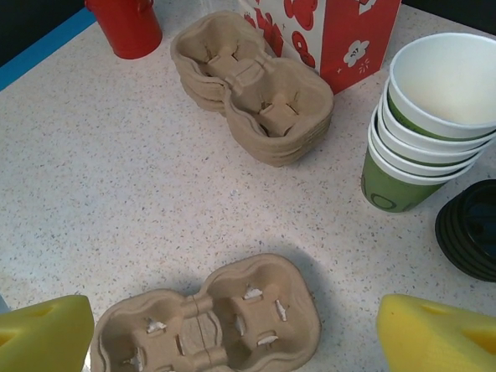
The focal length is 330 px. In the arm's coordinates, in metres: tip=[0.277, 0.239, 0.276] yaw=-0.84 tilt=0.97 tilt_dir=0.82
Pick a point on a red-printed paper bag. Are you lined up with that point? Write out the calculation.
Red-printed paper bag: at (333, 27)
Going straight down, the gripper lands at: (267, 351)
Error right in the picture ≈ 0.094 m
Error up in the picture ≈ 0.308 m
Picture right, in the arm's axes = (cos(yaw), sin(yaw)) = (cos(-0.84), sin(-0.84)) = (0.667, -0.745)
Picture up, in the arm's axes = (-sin(yaw), cos(yaw)) = (0.745, 0.667)
Move = error right × picture right + error up × picture up = 0.094 × (0.667, -0.745) + 0.308 × (0.745, 0.667) = (0.292, 0.135) m
Goal = tip + move = (0.277, 0.239) + (0.292, 0.135) = (0.569, 0.374) m
Distance to move = √(0.292² + 0.135²) = 0.322 m
Lined up (within 0.02 m)? 0.322 ≥ 0.02, so no
